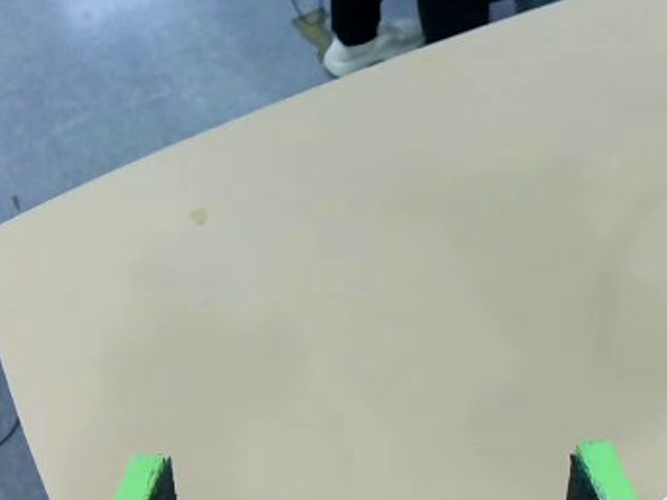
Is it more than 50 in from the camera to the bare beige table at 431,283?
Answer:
no
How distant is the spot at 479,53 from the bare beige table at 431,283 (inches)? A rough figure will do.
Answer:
I'd say 13 in.
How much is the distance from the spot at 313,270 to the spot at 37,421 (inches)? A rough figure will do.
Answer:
About 13 in, straight-line.
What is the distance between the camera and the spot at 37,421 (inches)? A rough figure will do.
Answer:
I'd say 26 in.
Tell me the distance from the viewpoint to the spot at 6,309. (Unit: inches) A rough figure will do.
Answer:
About 28 in.
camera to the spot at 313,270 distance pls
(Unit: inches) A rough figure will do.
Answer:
Looks like 29 in.
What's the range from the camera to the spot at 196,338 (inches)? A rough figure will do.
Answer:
Roughly 28 in from the viewpoint.
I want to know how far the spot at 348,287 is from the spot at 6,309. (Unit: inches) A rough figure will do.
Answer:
Best guess: 15 in.
